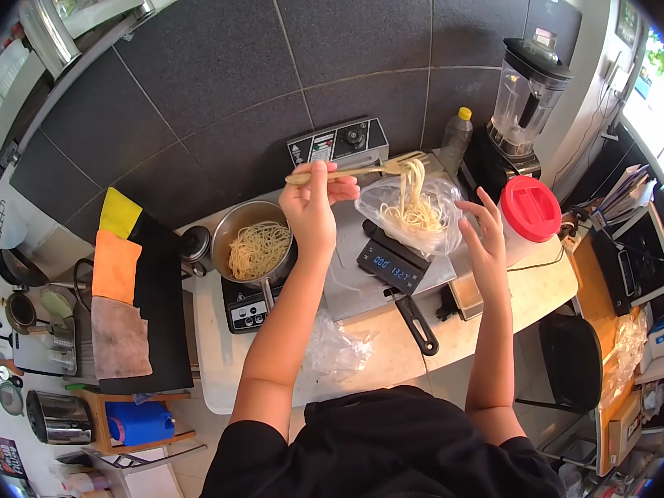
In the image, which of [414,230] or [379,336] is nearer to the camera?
[414,230]

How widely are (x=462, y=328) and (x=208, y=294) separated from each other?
717 mm

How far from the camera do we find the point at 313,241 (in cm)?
27.3

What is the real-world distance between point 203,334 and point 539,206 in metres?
0.937

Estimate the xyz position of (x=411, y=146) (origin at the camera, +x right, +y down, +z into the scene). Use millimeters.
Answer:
(241, -310, 701)

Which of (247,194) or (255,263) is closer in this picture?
(255,263)

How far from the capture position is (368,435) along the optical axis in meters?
0.218

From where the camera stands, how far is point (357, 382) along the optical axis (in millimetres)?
555

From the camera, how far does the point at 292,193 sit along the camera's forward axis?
269 millimetres

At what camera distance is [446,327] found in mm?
579

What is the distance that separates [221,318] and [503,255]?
0.690 meters

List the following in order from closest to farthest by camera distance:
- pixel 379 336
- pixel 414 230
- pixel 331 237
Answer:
pixel 331 237
pixel 414 230
pixel 379 336

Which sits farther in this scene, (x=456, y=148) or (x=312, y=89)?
(x=456, y=148)

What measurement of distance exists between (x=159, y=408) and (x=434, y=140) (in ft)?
5.542

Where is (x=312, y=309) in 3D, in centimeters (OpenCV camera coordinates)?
(-2.4, 7.4, 31.0)

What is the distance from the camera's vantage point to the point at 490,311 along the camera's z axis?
0.870ft

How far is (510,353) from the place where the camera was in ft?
0.858

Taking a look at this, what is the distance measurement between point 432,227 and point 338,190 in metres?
0.265

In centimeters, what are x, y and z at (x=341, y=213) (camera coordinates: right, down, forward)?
(2.0, -7.8, 56.3)

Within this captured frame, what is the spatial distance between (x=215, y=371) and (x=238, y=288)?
25.0 centimetres

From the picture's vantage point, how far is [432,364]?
0.541 metres

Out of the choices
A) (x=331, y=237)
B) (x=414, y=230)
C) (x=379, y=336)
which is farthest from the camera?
(x=379, y=336)

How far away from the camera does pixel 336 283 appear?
51.4 cm
